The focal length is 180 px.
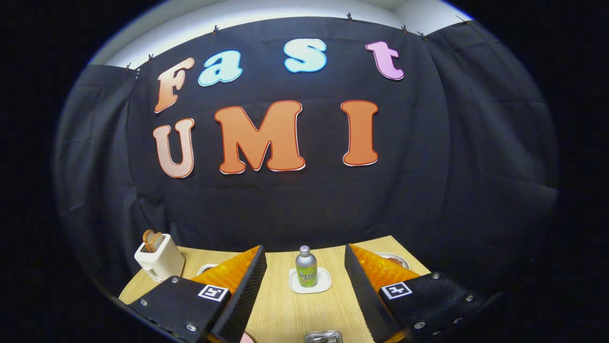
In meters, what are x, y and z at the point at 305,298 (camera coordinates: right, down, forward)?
(0.004, 0.441, 0.402)

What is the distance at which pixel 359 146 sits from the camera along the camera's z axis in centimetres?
69.4

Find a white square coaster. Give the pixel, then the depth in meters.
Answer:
(324, 282), 0.465 meters

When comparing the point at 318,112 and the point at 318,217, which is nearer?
the point at 318,112

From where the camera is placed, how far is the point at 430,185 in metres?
0.71

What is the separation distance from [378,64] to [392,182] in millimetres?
650

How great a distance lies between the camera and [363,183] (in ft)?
2.38

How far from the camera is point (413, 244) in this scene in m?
0.79

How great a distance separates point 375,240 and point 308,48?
104.1 cm

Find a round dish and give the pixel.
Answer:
(394, 258)

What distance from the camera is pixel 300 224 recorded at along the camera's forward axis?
749 millimetres

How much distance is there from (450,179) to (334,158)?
0.62 meters

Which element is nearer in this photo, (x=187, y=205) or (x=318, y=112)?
(x=318, y=112)

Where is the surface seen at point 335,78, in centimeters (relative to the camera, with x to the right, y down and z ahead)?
(13.1, -45.0, 63.5)

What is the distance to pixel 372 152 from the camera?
0.70 m

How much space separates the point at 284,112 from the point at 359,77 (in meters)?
0.37

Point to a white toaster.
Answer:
[159, 256]

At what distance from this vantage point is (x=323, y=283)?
46.3 centimetres

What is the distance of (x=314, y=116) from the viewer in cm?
66.3

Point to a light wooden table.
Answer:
[284, 314]

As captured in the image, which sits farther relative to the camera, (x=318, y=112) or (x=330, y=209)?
(x=330, y=209)
